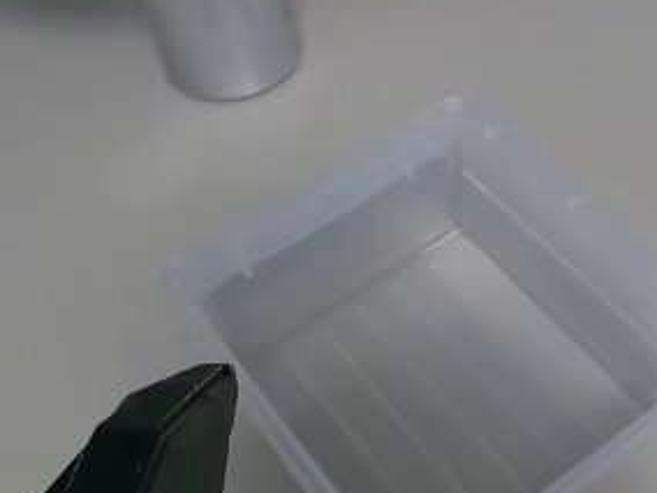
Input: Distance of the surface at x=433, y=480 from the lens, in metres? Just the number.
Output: 0.248
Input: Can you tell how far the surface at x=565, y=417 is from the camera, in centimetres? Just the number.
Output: 25.2
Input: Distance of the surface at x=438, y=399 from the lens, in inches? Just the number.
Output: 10.4
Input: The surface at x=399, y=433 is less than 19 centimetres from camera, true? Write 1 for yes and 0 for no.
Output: 0
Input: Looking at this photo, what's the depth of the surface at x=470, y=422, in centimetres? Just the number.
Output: 25.7
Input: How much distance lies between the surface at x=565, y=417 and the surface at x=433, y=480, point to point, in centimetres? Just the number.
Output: 4.2
